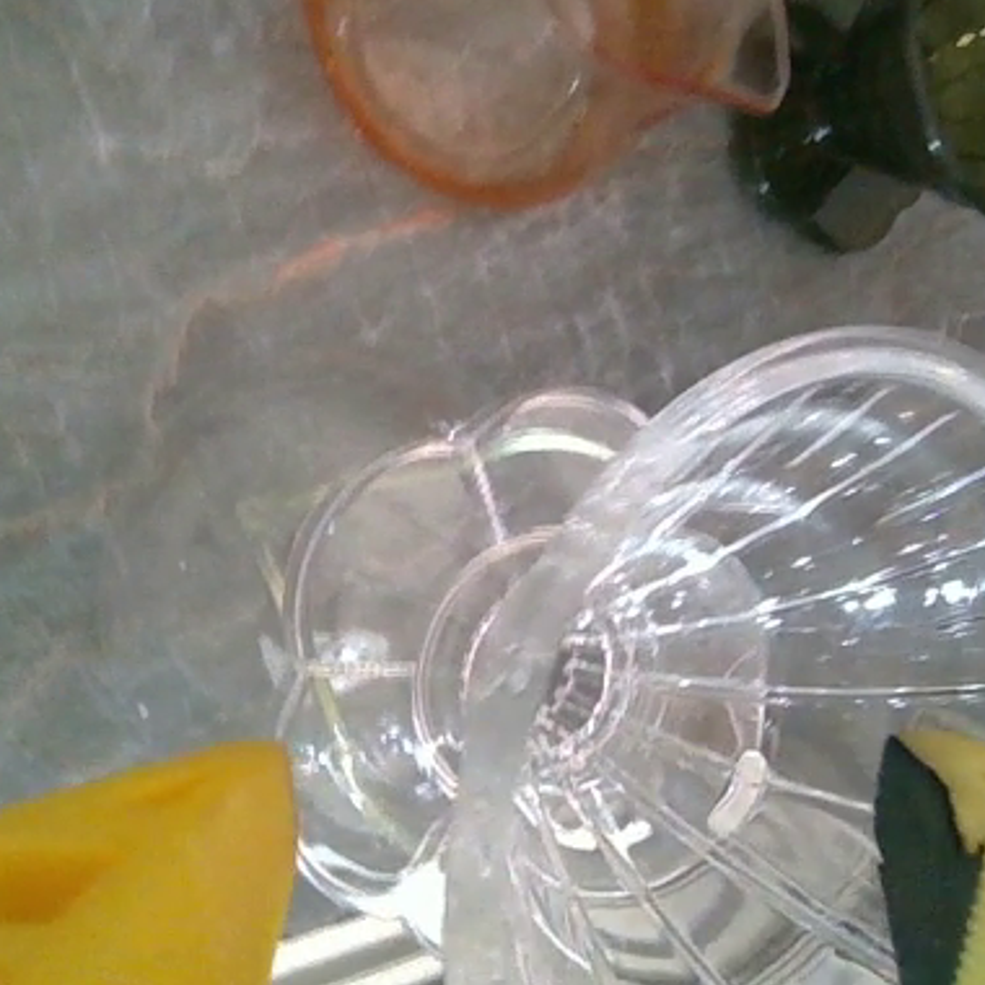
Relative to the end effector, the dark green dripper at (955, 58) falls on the right.
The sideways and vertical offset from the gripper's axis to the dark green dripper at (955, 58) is 4.9 inches right and 1.2 inches up.
